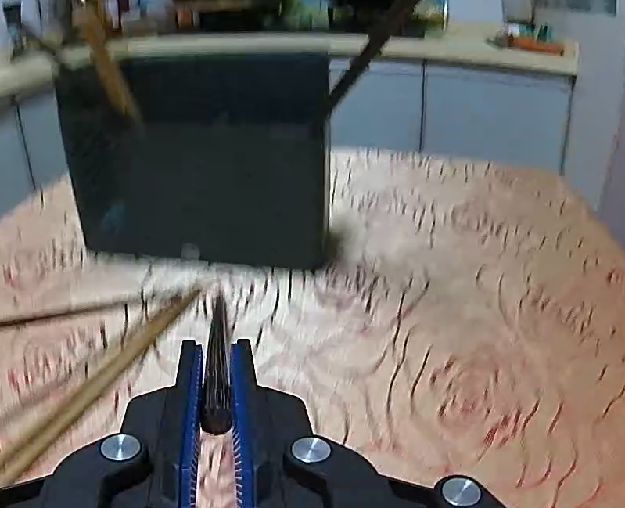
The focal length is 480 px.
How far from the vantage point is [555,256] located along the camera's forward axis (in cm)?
40.3

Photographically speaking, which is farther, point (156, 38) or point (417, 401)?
point (156, 38)

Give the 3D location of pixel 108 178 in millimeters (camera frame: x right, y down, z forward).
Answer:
(-159, -60, 351)

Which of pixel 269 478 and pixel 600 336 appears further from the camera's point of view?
pixel 600 336

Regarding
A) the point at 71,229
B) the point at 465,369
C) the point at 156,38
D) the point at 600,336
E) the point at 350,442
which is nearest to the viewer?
the point at 350,442

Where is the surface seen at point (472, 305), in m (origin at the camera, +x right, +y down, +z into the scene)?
(0.119, 0.038, 0.341)

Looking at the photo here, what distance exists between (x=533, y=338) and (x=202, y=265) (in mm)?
259

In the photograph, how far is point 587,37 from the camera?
895mm

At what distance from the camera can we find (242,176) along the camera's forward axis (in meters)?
0.337

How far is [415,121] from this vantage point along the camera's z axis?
1.142 metres

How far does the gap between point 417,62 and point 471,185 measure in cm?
65.0

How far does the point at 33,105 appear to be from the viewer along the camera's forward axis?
0.879m

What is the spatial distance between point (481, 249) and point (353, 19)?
3.694ft

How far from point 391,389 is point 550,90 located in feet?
3.402

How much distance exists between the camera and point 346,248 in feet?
1.345

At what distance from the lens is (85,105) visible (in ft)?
1.062

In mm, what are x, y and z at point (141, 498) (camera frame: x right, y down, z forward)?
(-24, 37, 63)

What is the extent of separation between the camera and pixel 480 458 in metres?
0.226

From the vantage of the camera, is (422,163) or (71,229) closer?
(71,229)

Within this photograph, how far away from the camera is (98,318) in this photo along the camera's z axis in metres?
0.315

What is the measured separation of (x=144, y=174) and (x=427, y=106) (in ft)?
3.031

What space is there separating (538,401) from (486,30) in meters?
1.497

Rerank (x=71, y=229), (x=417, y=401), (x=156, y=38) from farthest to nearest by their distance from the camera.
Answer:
1. (x=156, y=38)
2. (x=71, y=229)
3. (x=417, y=401)
